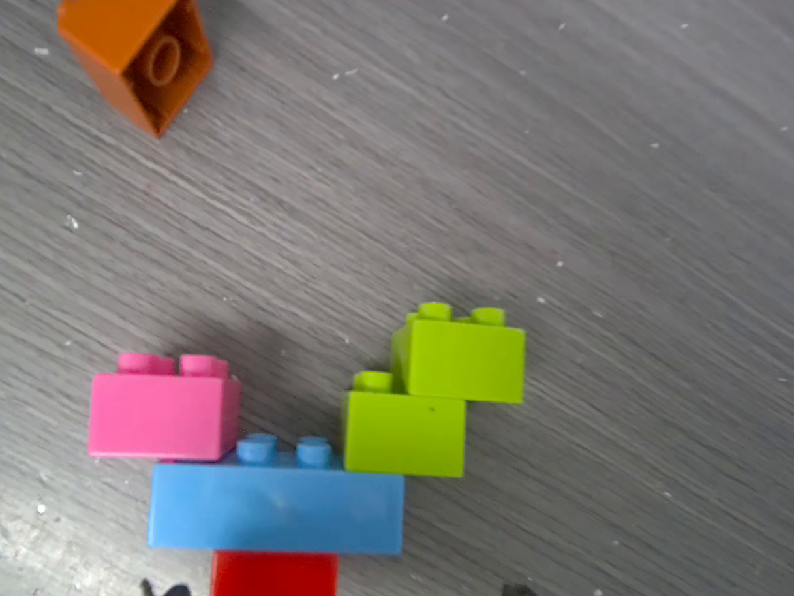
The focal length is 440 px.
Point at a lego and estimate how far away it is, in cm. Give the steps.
Position in the image: (266, 501)
Edge pixels: (151, 490), (402, 497)
Span in pixels = sqrt((402 - 151)**2 + (497 - 490)**2) = 251 px
Physical span ~ 6.2 cm
Distance = focal length * physical span / span in pixels = 440 * 6.2 / 251 = 10.9 cm
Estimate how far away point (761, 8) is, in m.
0.166
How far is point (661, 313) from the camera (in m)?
0.154
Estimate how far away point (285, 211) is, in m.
0.145
